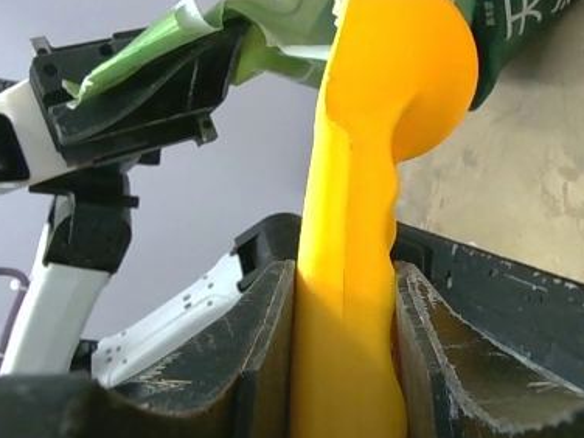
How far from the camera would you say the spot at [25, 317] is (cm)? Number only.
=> 53.6
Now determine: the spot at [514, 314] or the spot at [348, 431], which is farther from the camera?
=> spot at [514, 314]
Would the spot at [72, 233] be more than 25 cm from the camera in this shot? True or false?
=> true
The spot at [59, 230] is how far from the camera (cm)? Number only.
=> 47.3
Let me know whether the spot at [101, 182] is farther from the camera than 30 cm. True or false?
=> true
